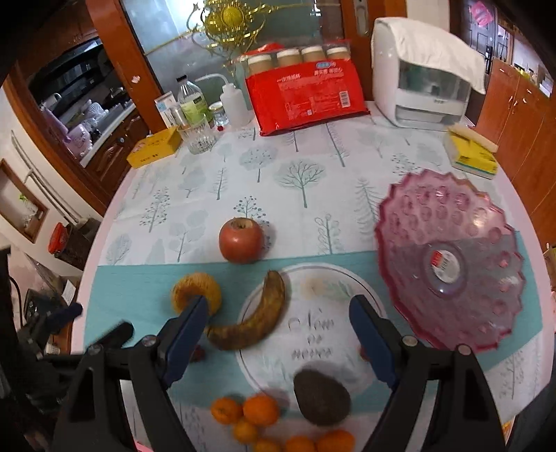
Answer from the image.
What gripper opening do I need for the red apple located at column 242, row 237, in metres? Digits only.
0.062
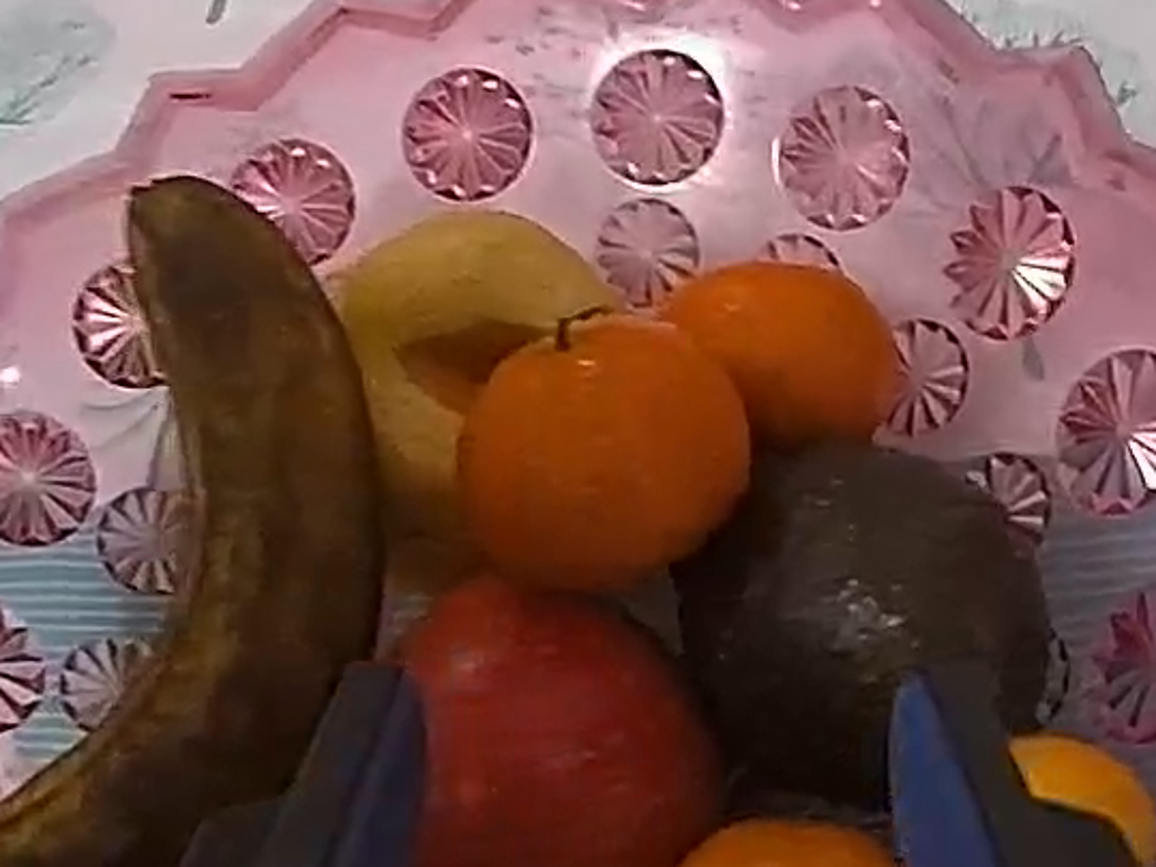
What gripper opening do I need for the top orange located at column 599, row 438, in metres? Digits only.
0.044
